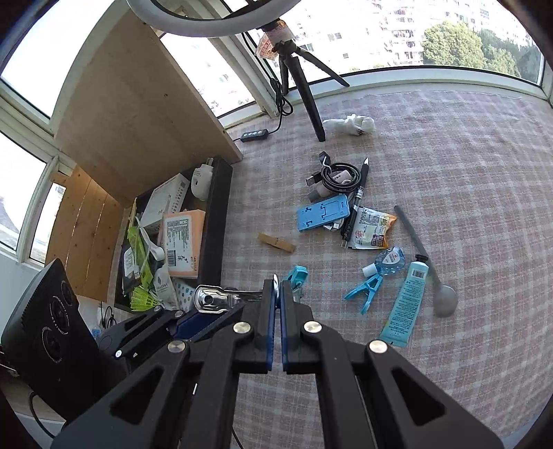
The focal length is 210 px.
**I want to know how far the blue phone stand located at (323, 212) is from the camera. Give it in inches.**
11 in

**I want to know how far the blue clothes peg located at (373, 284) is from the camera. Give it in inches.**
9 in

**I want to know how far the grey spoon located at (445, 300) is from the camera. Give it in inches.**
8 in

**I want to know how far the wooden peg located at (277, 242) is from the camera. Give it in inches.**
12 in

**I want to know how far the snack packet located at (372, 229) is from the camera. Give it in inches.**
10 in

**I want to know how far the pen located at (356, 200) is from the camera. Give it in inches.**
11 in

